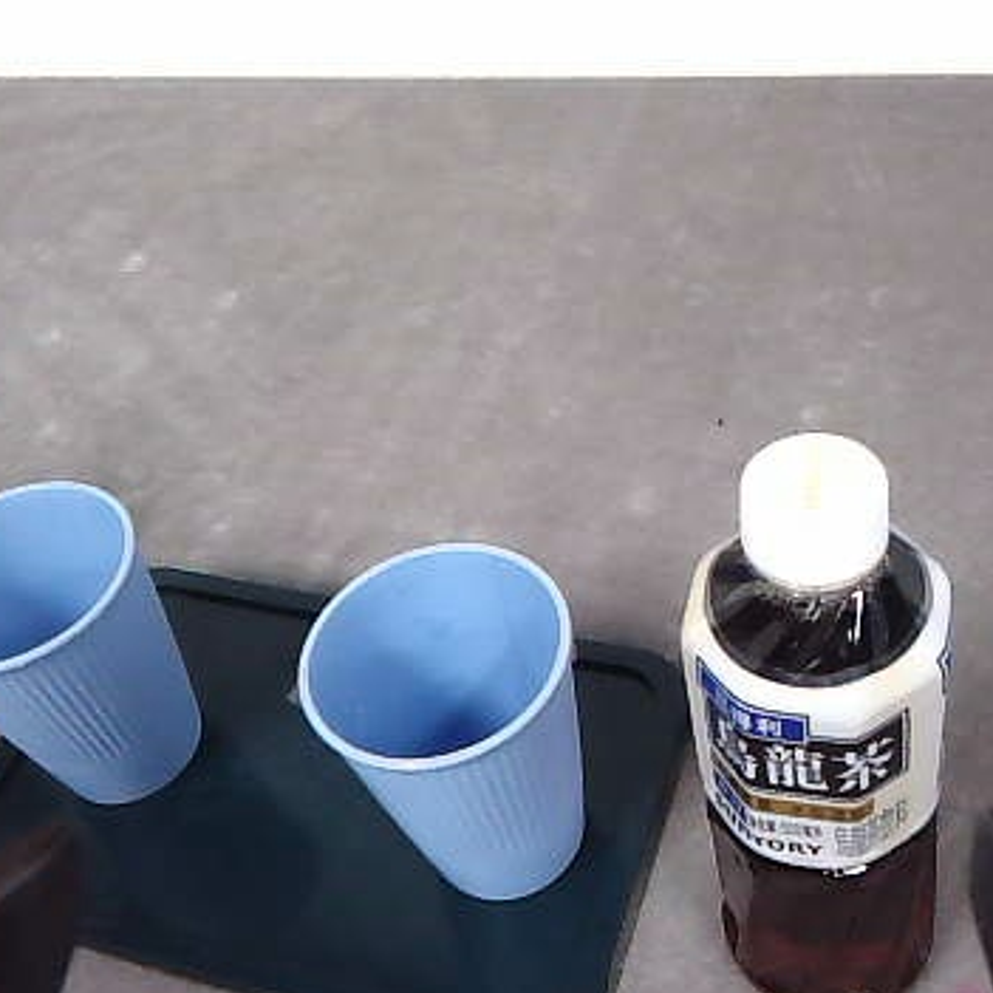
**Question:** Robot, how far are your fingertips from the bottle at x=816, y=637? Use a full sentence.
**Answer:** Right now, the bottle at x=816, y=637 is 162 mm from the gripper tips.

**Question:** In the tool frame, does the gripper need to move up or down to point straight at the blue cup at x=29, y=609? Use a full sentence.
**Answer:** In the gripper frame, the vertical direction toward the blue cup at x=29, y=609 is down.

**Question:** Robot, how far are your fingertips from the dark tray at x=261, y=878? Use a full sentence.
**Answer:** Right now, the dark tray at x=261, y=878 is 352 mm from the gripper tips.

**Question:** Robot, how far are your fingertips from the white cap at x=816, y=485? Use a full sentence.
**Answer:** Right now, the white cap at x=816, y=485 is 159 mm from the gripper tips.

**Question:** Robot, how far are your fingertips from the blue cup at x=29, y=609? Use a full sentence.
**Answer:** Right now, the blue cup at x=29, y=609 is 389 mm from the gripper tips.

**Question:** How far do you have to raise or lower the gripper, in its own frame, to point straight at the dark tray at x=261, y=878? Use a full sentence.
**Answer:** For the arm to point straight at the dark tray at x=261, y=878, its up/down shift in gripper coordinates is 199 mm down.

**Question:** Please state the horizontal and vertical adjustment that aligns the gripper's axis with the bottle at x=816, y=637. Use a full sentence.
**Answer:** To line the gripper up with the bottle at x=816, y=637 in its own frame, it should move 62 mm right and 44 mm down.

